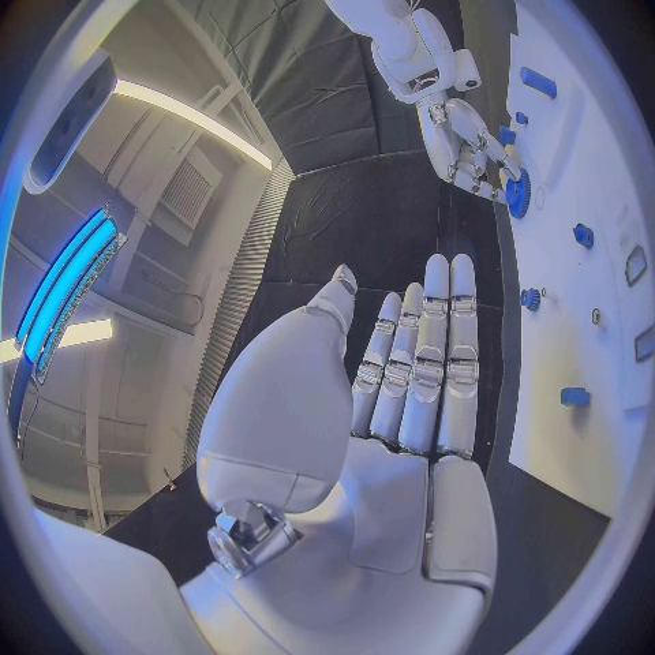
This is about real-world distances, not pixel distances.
Measured point to point, the spot at pixel (388,243) and the spot at pixel (296,220) are 63.6 centimeters apart.
The camera is separated from the spot at pixel (274,209) by 136.1 centimeters.
The distance between the camera and the spot at pixel (388,243) comes out to 80.5 centimeters.
The straight-line distance between the spot at pixel (274,209) and the spot at pixel (381,197) is 90.2 centimeters.
The direct distance between the spot at pixel (419,277) and the spot at pixel (209,336) works out to 160.0 centimeters.
